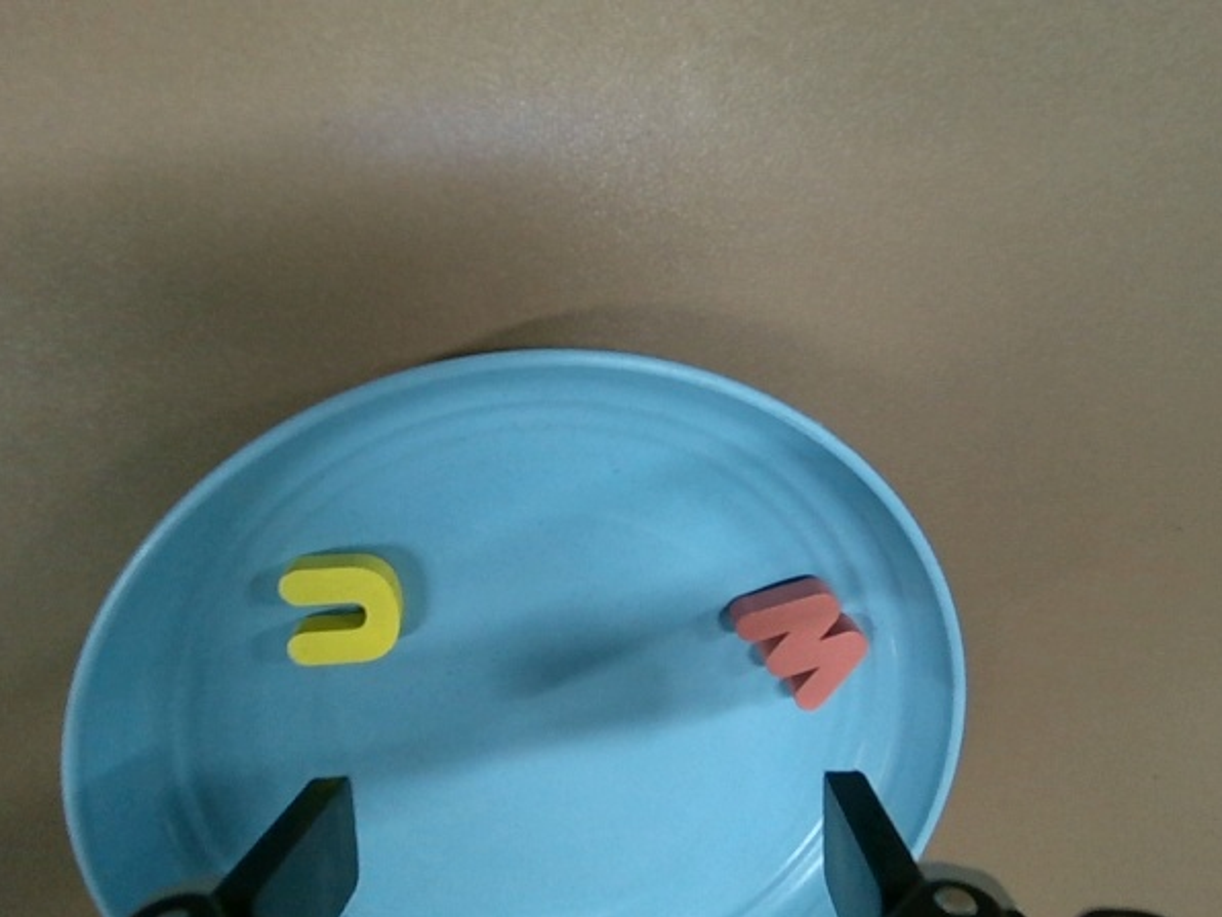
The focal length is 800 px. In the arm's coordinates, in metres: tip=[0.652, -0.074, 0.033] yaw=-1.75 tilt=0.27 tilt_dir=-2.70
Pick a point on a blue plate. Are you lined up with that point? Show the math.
Blue plate: at (587, 778)
Where the gripper would land: (576, 692)
Offset right in the picture ≈ 0.002 m
Offset up in the picture ≈ -0.026 m
Picture right, in the arm's axes = (cos(yaw), sin(yaw)) = (cos(-1.75), sin(-1.75)) = (-0.178, -0.984)
Picture up, in the arm's axes = (-sin(yaw), cos(yaw)) = (0.984, -0.178)
Move = offset right * picture right + offset up * picture up = 0.002 * (-0.178, -0.984) + (-0.026) * (0.984, -0.178) = (-0.026, 0.003) m
New position = tip + move = (0.652, -0.074) + (-0.026, 0.003) = (0.626, -0.071) m
Length of the move = sqrt((-0.026)^2 + 0.003^2) = 0.026 m
Lined up (within 0.02 m)? 0.026 >= 0.02, so no
